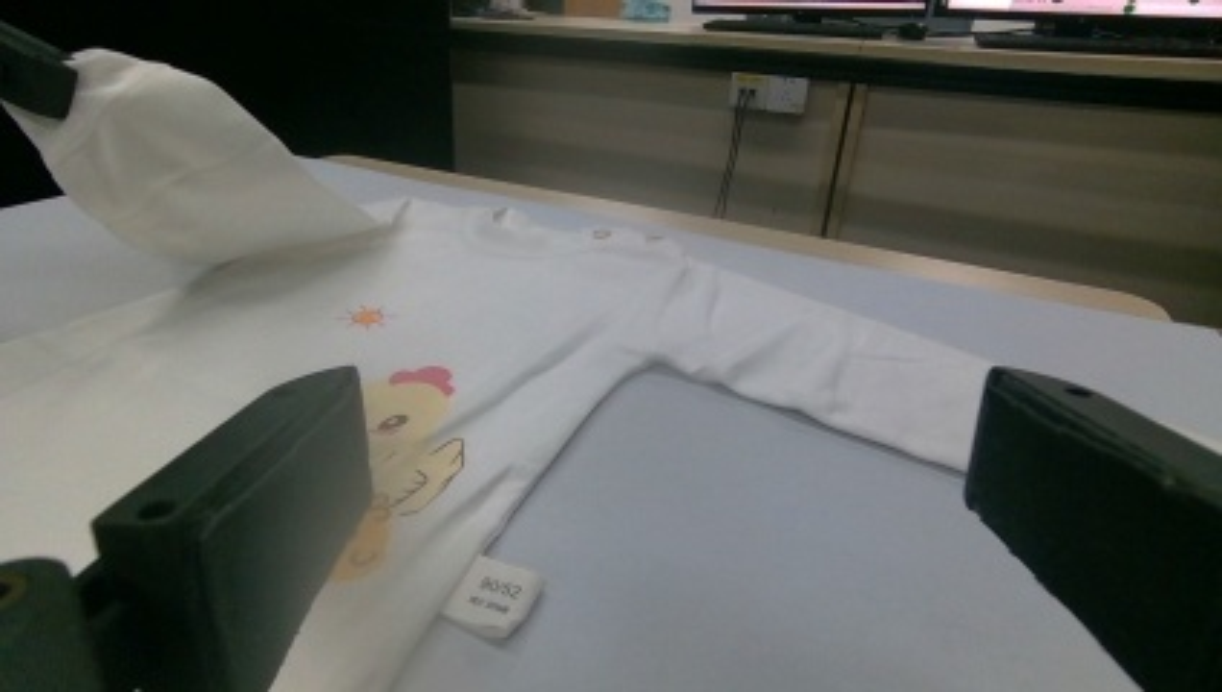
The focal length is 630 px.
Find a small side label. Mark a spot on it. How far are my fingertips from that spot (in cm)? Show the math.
Where the fingertips would meet: pixel (659, 381), depth ≈ 11.2 cm
Small side label: pixel (494, 595), depth ≈ 18.3 cm
Ahead = object depth − fingertip depth = 18.3 − 11.2 = 7.1 cm
Right of the fingertips ≈ -4.3 cm
Down from the fingertips ≈ 6.7 cm
Total distance = √(ahead² + right² + down²) = √(7.1² + (-4.3)² + 6.7²) = 10.7 cm
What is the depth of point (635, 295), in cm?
35.9
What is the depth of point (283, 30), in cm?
97.8
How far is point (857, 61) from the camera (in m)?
1.296
